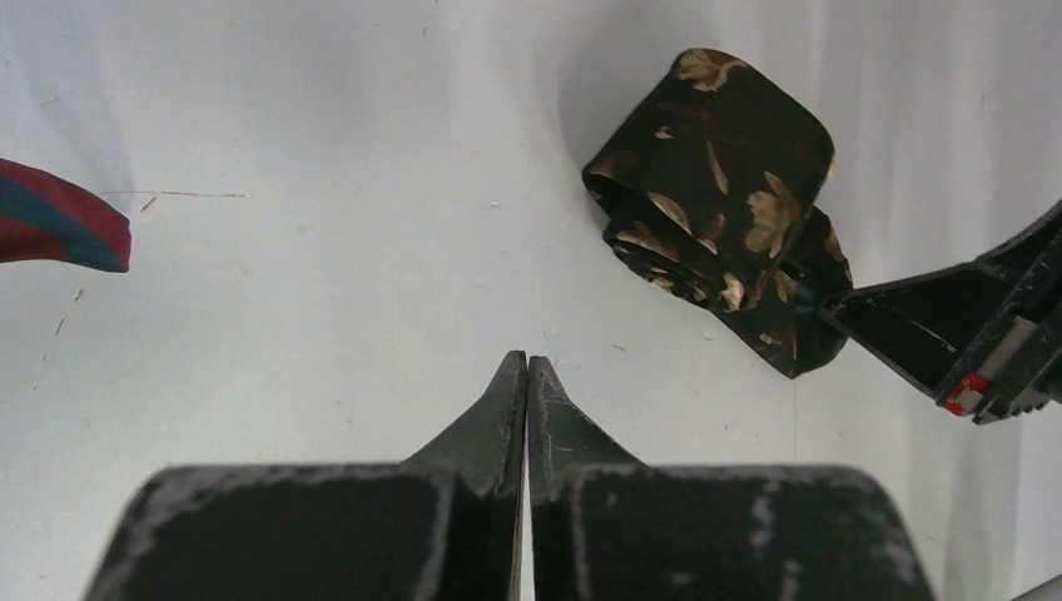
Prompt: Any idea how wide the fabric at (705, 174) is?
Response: 8.9 centimetres

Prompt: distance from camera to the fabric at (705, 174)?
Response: 20.5 centimetres

